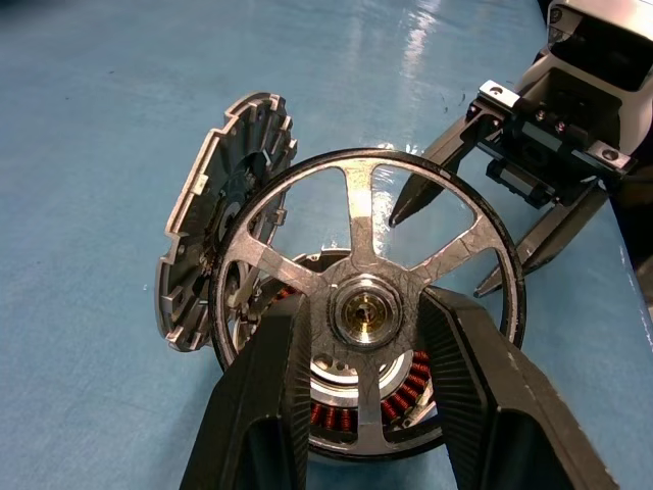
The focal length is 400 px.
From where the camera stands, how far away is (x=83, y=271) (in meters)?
0.209

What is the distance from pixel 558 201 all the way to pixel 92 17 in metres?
0.465

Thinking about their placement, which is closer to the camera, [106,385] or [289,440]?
[289,440]

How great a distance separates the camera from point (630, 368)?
0.205 metres

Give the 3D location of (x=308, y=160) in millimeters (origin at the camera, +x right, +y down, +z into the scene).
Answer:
(-5, -24, 108)

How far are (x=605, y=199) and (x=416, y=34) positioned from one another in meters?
0.377

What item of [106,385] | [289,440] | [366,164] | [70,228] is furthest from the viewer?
[70,228]

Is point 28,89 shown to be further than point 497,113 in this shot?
Yes

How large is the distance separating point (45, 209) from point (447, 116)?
0.314 meters

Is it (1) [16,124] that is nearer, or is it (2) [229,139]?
(2) [229,139]

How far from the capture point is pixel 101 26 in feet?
1.293

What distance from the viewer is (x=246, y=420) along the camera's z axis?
0.197 feet

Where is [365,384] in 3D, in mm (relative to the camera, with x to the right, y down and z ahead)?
(10, 34, 100)

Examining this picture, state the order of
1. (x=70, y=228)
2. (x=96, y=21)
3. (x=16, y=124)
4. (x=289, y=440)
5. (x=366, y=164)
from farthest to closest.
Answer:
(x=96, y=21)
(x=16, y=124)
(x=70, y=228)
(x=366, y=164)
(x=289, y=440)

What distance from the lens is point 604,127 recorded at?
0.160 meters

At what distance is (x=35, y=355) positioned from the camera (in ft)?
0.582

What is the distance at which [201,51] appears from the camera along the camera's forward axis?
0.379 m

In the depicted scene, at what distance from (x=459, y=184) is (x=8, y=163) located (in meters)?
0.289

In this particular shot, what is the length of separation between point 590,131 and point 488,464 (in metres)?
0.154

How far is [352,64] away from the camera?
0.395m

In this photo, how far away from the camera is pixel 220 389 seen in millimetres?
68

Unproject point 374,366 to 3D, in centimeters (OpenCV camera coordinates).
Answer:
(1.2, 2.9, 9.8)

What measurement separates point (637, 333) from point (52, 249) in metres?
0.326
